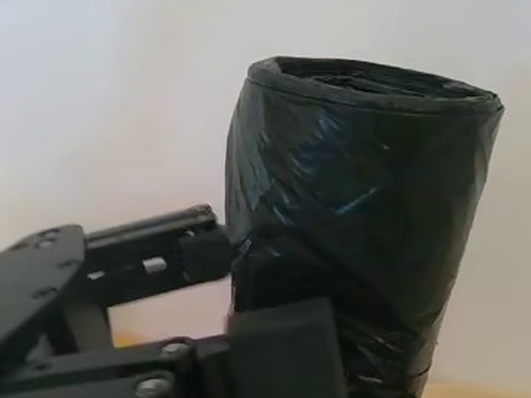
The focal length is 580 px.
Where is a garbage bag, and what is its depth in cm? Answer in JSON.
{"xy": [356, 173], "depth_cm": 8.9}
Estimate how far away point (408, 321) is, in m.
0.109
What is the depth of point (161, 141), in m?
0.364
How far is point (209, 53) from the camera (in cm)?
32.2
